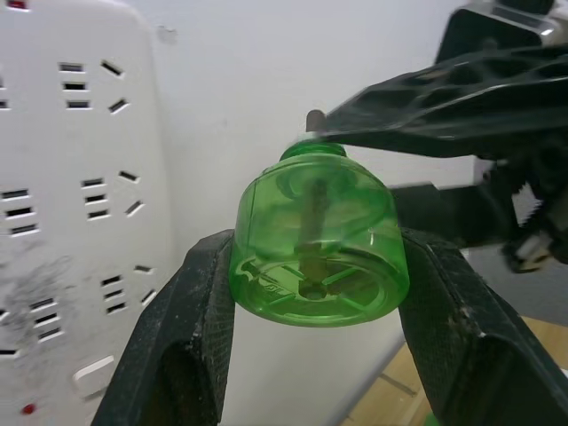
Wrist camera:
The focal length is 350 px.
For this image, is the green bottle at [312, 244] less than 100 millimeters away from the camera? yes
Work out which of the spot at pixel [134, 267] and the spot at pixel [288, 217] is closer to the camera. the spot at pixel [288, 217]
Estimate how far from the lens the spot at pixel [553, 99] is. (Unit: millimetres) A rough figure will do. 82 millimeters
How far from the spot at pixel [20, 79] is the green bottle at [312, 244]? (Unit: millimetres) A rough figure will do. 116 millimeters
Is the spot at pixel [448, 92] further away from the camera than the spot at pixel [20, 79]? no
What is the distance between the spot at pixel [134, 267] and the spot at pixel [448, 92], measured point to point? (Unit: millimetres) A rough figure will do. 142 millimeters
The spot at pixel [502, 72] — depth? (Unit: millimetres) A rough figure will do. 88 millimeters
